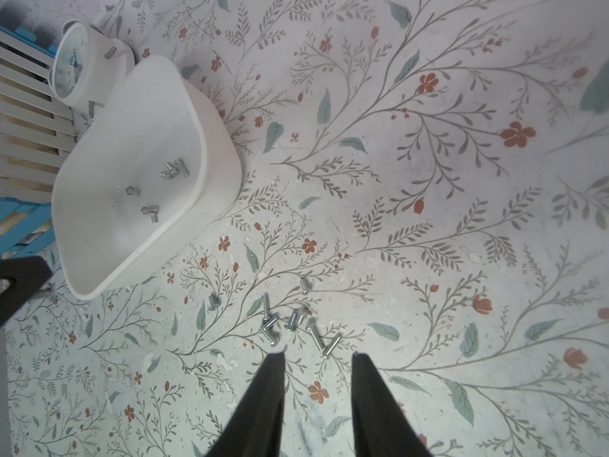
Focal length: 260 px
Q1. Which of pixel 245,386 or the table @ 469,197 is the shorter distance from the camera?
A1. table @ 469,197

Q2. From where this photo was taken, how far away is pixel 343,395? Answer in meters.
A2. 0.22

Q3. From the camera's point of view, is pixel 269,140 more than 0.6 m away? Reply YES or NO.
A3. NO

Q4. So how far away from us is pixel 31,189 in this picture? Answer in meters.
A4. 0.37

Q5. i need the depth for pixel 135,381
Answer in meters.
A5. 0.35

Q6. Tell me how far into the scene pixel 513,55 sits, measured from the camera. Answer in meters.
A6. 0.18

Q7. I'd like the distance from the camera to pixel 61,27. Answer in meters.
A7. 0.46

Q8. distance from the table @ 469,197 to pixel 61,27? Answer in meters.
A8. 0.69

